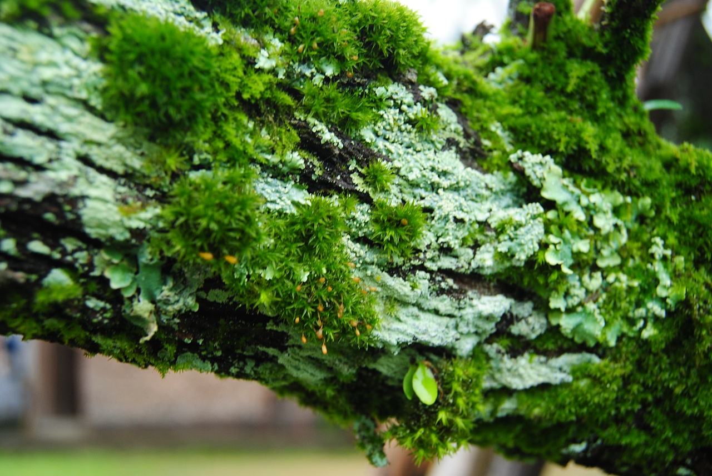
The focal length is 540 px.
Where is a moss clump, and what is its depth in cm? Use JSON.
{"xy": [307, 276], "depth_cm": 12.8}
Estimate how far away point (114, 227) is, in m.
0.111
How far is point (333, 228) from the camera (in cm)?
13.0
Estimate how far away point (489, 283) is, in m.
0.155
